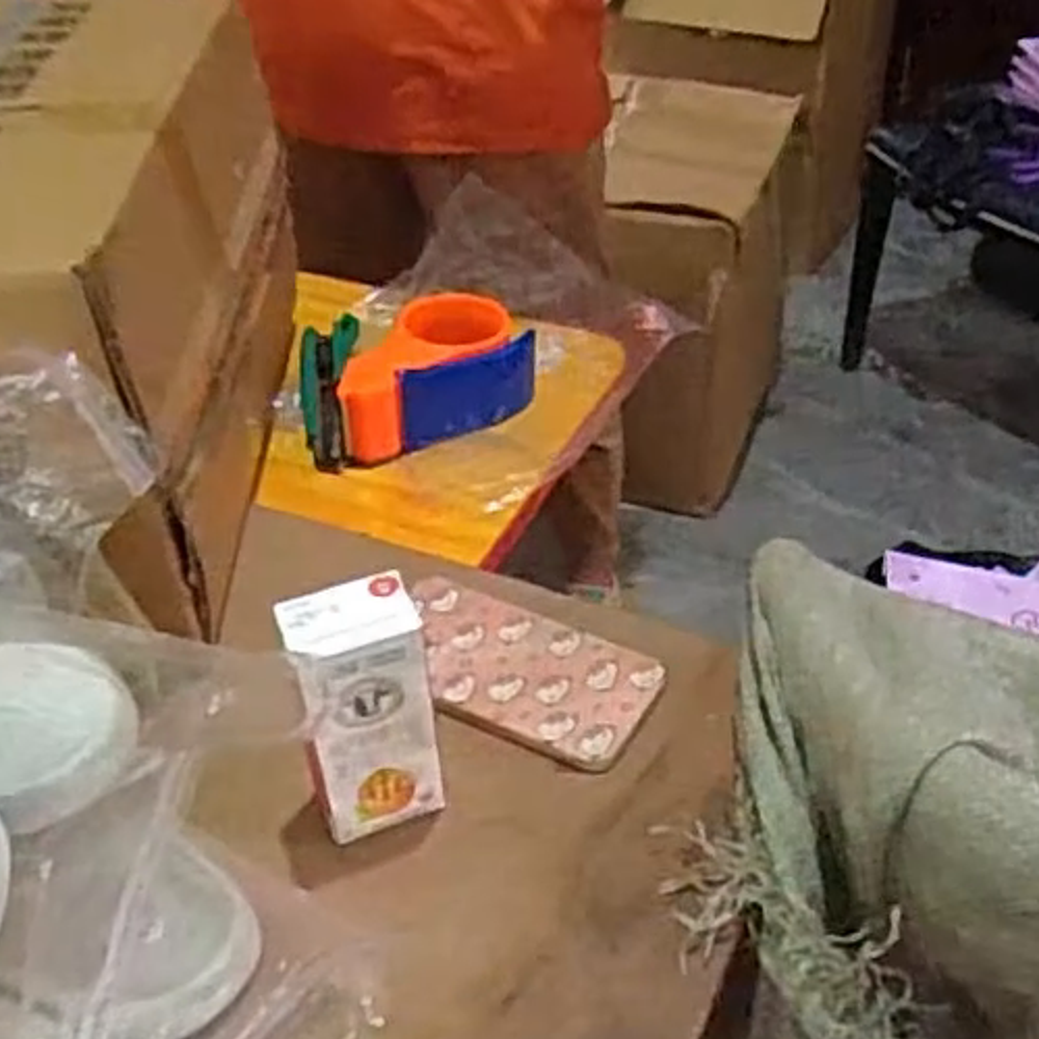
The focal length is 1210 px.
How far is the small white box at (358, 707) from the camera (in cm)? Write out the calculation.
Opposite edges: (339, 584), (400, 824)
Actual size ≈ 11.4 cm
Apparent size = √((400 - 339)² + (824 - 584)²) = 248 px
Distance from the camera = focal length · actual size / apparent size = 1210 · 11.4 / 248 = 55.6 cm
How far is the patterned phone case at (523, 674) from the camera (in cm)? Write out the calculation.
Opposite edges: (412, 592), (662, 691)
Actual size ≈ 14.7 cm
Apparent size = √((662 - 412)² + (691 - 592)²) = 269 px
Distance from the camera = focal length · actual size / apparent size = 1210 · 14.7 / 269 = 66.1 cm
